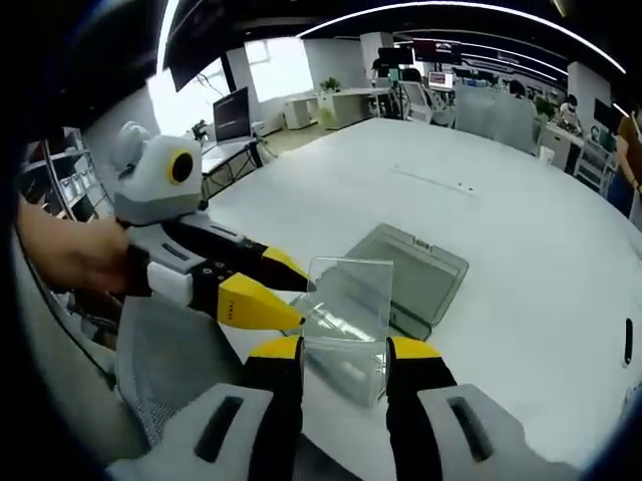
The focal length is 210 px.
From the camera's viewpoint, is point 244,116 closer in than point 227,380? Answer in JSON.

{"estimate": false}

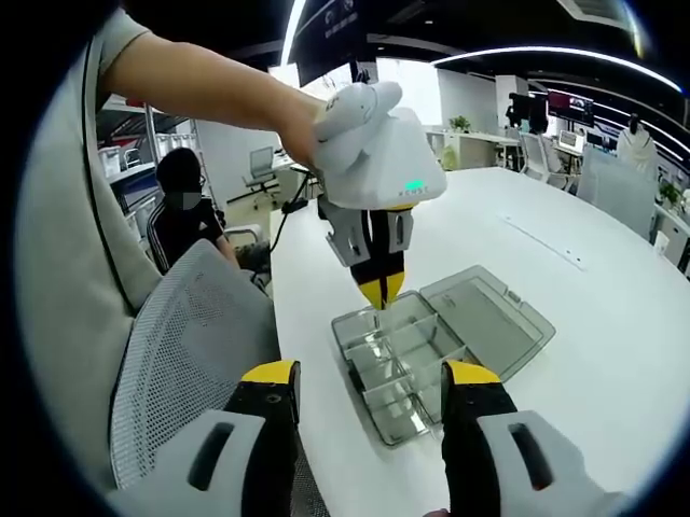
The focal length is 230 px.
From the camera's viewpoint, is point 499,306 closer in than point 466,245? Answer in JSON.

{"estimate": true}

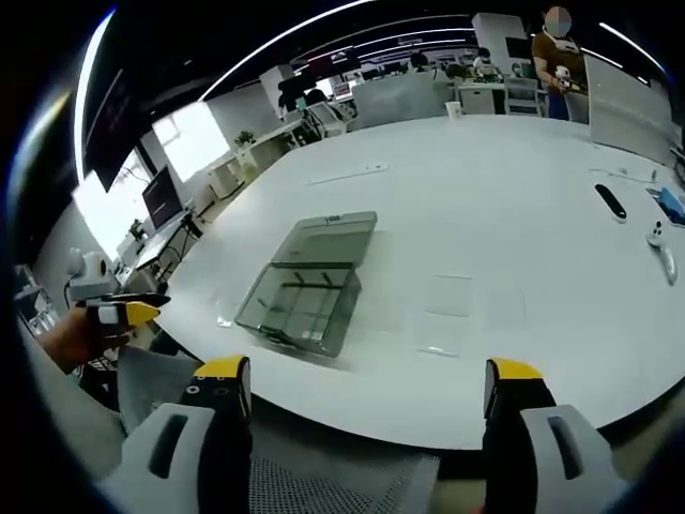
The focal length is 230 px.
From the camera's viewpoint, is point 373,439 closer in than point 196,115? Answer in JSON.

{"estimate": true}

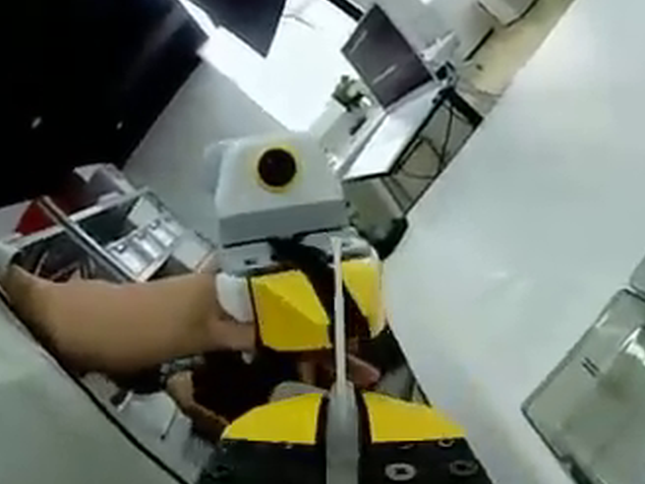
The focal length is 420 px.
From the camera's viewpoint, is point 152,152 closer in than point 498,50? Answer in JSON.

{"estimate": false}

